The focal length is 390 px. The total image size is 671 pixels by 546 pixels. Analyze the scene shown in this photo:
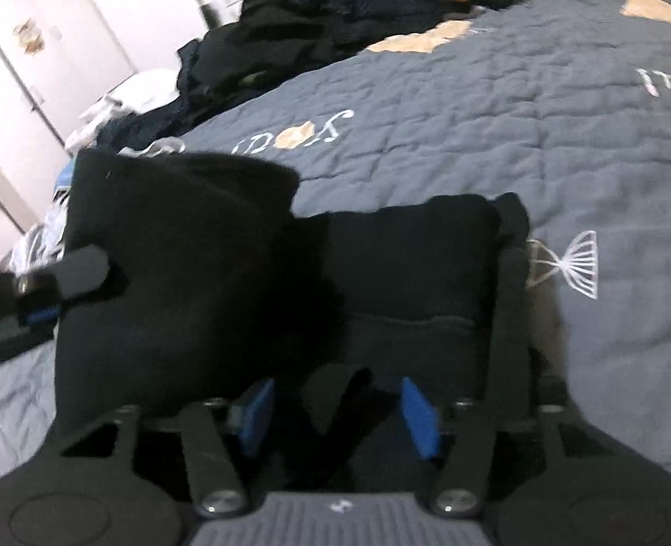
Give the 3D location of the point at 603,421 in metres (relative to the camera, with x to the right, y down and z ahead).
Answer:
(0.114, 0.062, 0.133)

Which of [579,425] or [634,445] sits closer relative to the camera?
[579,425]

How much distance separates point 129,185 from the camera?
15.0 cm

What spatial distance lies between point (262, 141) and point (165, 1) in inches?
78.96

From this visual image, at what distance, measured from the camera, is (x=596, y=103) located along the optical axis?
0.961 feet

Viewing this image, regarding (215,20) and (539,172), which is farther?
(215,20)

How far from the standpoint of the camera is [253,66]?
2.406 feet

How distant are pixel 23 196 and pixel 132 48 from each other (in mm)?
1164

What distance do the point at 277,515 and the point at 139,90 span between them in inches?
57.77

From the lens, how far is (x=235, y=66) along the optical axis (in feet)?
2.426

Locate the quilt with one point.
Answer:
(559, 144)

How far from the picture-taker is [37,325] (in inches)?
4.91

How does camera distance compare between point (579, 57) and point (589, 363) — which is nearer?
point (589, 363)

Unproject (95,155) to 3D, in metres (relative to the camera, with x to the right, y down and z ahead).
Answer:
(-0.105, -0.053, 0.147)

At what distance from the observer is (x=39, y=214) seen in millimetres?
1702

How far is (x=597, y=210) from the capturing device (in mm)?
213

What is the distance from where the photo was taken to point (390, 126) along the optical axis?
41.2 centimetres

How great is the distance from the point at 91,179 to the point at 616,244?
0.273 m
